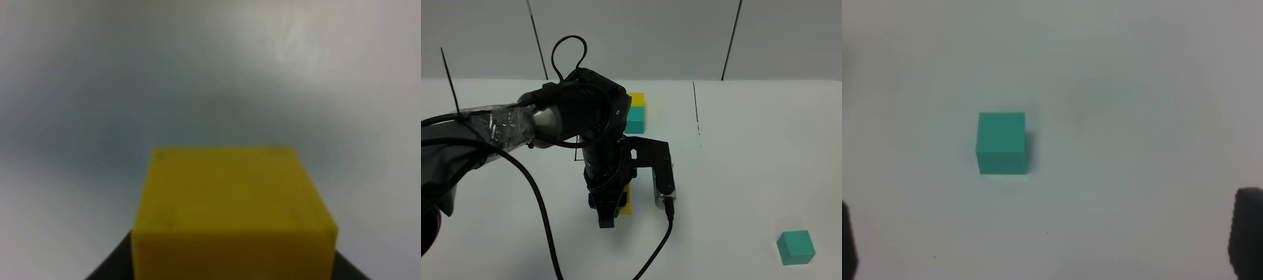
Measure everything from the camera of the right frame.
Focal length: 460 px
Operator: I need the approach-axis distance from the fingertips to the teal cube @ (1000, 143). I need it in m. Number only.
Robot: 0.235
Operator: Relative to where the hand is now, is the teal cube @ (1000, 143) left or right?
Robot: left
